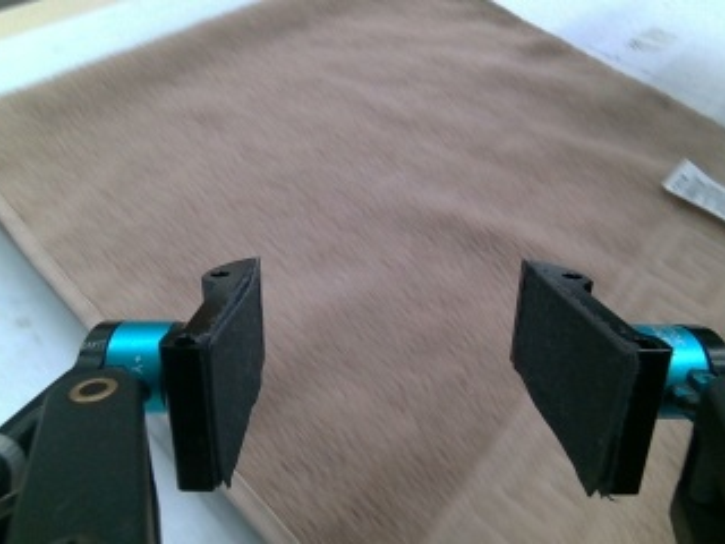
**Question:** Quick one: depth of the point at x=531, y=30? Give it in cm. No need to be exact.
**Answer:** 35 centimetres

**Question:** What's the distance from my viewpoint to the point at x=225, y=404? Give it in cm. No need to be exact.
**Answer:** 8 centimetres

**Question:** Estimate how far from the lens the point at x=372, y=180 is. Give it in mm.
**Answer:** 256 millimetres

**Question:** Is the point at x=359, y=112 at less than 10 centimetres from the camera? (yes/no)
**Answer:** No

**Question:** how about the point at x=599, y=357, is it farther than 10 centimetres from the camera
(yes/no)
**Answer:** No

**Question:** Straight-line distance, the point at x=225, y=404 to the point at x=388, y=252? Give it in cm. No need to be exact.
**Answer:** 16 centimetres

